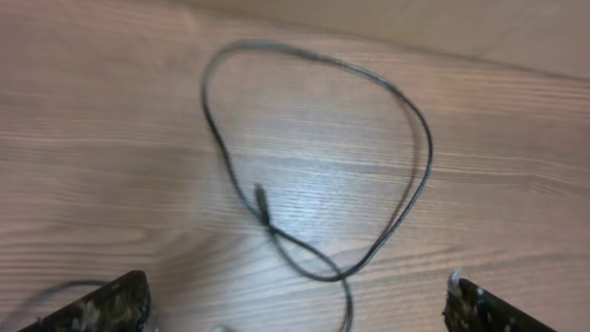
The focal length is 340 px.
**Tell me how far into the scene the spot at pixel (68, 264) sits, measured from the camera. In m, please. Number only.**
0.33

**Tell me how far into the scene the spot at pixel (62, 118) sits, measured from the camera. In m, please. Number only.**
0.35

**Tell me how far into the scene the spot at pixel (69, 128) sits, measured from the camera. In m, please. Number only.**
0.35

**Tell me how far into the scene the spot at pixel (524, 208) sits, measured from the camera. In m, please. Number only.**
0.44

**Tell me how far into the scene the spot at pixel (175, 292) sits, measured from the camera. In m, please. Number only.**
0.35

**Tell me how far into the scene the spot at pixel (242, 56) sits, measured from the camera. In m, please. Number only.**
0.40

